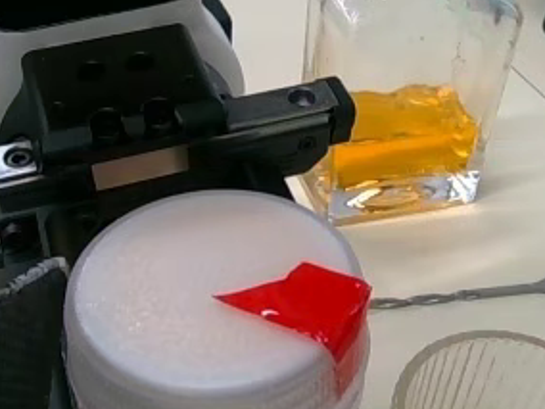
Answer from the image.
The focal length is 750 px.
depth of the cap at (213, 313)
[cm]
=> 9.5 cm
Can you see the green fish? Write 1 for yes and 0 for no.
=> 0
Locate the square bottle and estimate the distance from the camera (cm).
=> (409, 85), 37.9 cm
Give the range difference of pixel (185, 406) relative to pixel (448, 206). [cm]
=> -33.6 cm
